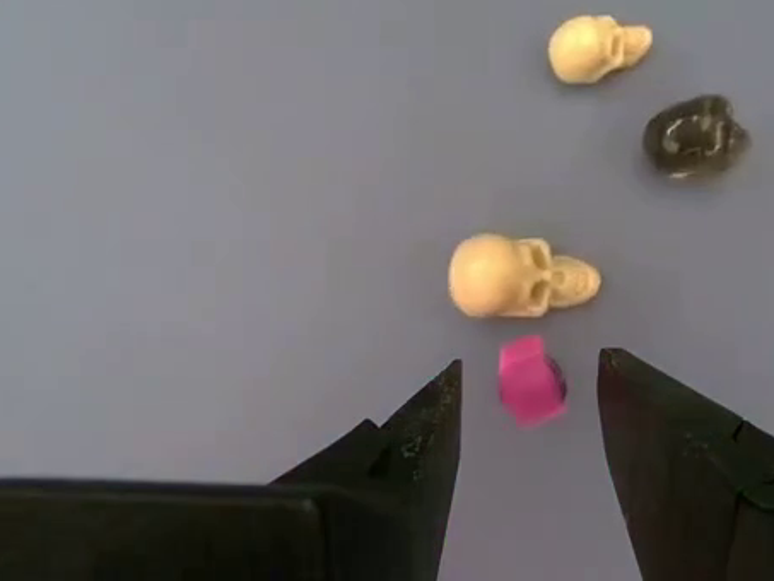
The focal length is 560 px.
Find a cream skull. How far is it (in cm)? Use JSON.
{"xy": [513, 281], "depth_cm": 11.9}
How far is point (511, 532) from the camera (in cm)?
13.3
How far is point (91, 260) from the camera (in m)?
0.153
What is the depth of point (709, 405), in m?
0.078
